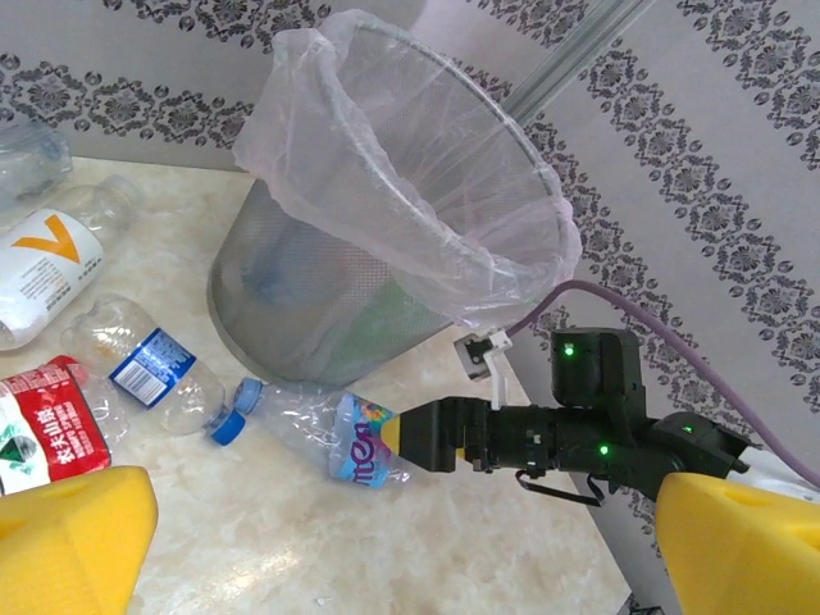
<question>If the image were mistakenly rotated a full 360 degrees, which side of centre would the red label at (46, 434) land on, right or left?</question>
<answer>left</answer>
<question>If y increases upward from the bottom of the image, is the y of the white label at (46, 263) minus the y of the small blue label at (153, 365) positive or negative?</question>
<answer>positive</answer>
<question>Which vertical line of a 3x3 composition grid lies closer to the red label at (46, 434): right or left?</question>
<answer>left</answer>
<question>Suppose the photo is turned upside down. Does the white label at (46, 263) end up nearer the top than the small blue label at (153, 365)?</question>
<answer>no</answer>
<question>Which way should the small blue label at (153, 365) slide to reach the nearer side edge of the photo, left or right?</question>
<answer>left</answer>
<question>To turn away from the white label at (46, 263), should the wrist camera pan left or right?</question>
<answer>right</answer>
